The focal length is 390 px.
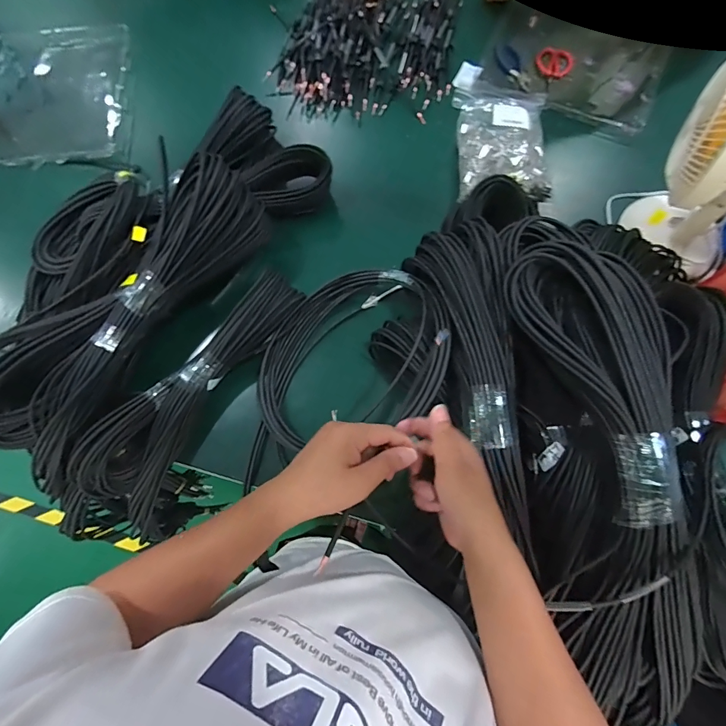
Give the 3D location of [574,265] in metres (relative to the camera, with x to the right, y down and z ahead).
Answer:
(0.253, -0.116, 0.461)

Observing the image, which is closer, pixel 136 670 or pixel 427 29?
pixel 136 670

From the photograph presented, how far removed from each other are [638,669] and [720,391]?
0.418m

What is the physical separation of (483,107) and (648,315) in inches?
21.92

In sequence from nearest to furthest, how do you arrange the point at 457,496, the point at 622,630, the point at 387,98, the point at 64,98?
the point at 457,496 → the point at 622,630 → the point at 387,98 → the point at 64,98

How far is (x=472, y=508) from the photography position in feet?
1.136

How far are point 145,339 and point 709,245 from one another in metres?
1.002

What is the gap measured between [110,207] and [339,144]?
465mm

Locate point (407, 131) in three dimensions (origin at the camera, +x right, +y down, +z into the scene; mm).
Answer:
(93, -487, 812)

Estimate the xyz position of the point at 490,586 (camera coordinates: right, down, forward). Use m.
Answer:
(0.114, 0.200, 0.346)

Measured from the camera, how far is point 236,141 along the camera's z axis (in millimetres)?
717

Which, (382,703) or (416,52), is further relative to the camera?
(416,52)

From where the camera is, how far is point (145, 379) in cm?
69.1

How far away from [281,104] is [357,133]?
17.7 cm

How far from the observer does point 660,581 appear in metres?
0.404

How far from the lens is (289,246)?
0.749 m

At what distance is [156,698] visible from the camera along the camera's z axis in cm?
20.4

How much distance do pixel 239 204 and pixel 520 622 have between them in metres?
0.652

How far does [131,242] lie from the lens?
624 millimetres

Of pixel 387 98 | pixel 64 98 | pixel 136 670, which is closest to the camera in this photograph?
pixel 136 670

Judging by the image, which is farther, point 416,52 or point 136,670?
point 416,52

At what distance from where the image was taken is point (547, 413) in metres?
0.523

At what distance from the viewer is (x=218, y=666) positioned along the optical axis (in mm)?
231
